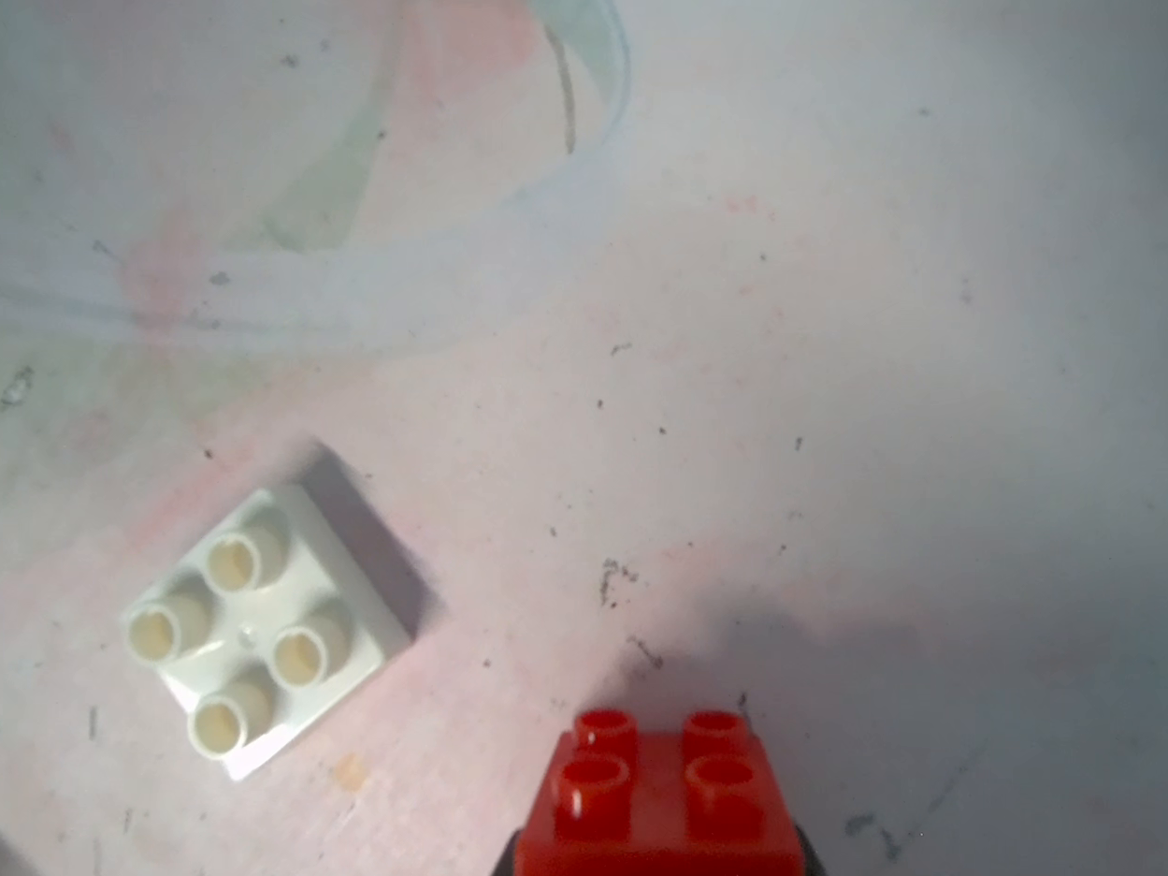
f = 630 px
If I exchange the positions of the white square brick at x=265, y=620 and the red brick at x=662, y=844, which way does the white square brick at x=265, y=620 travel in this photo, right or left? right
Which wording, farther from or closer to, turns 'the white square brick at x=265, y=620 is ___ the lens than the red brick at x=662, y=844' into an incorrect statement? closer to
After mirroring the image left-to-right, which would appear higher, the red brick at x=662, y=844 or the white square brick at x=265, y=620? the white square brick
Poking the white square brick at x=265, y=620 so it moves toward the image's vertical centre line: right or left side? left
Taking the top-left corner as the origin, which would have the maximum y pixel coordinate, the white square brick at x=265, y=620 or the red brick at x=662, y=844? the red brick
